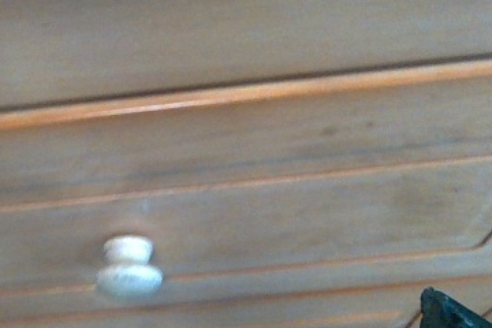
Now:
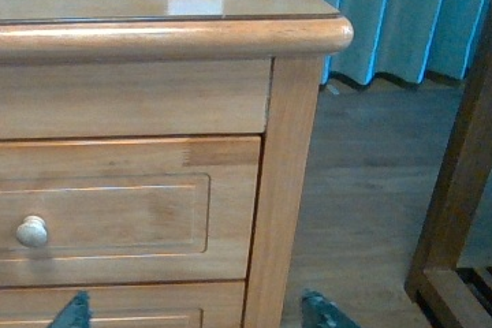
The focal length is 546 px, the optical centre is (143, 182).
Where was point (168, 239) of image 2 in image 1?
[411, 239]
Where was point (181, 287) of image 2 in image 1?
[403, 289]
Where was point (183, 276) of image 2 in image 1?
[416, 279]
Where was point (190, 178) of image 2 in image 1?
out of view
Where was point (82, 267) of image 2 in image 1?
[223, 285]
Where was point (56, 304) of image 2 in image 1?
[170, 321]
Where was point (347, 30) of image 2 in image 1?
out of view
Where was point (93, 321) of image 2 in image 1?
out of view
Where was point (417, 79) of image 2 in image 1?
out of view
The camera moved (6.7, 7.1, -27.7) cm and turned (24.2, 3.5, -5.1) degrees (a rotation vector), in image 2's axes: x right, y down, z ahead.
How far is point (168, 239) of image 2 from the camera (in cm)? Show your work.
In image 1: (411, 239)
Lens distortion: small
With the camera's turn undone = (411, 239) rotated by (-24.2, -3.5, 5.1) degrees = (391, 520)
Disparity in y = 520 - 239 = 281 px
Pixels from centre = 520 - 182 = 338 px
Depth = (focal length × move down - pixels from centre × move ahead) / disparity = (546 × 7.1 - 338 × (-27.7)) / 281 = (3876.6 - (-9362.6)) / 281 = 13239.2 / 281 = 47.1 cm
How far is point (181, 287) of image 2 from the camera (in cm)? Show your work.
In image 1: (403, 289)
Lens distortion: small
With the camera's turn undone = (403, 289) rotated by (-24.2, -3.5, 5.1) degrees = (388, 588)
Disparity in y = 588 - 287 = 301 px
Pixels from centre = 588 - 182 = 406 px
Depth = (focal length × move down - pixels from centre × move ahead) / disparity = (546 × 7.1 - 406 × (-27.7)) / 301 = (3876.6 - (-11246.2)) / 301 = 15122.8 / 301 = 50.2 cm
